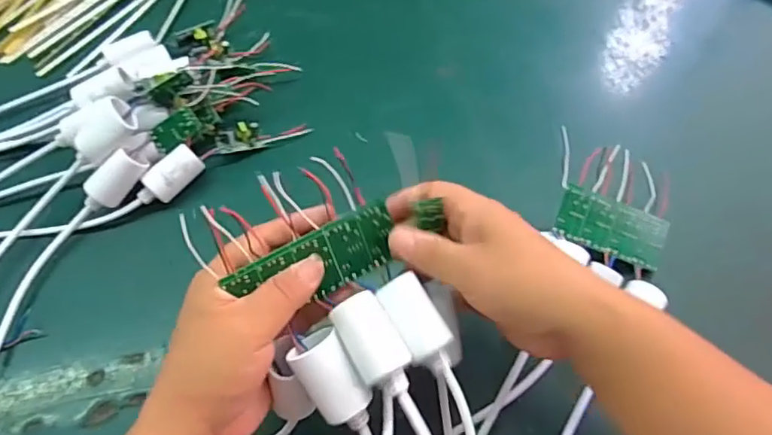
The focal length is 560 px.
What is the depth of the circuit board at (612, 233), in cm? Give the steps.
Edges: (559, 208), (664, 247)
True size ~ 8.0 cm
Size in the image = sqrt((664 - 559)**2 + (247 - 208)**2) = 112 px
Depth = focal length * true size / size in the image = 560 * 8.0 / 112 = 40.0 cm
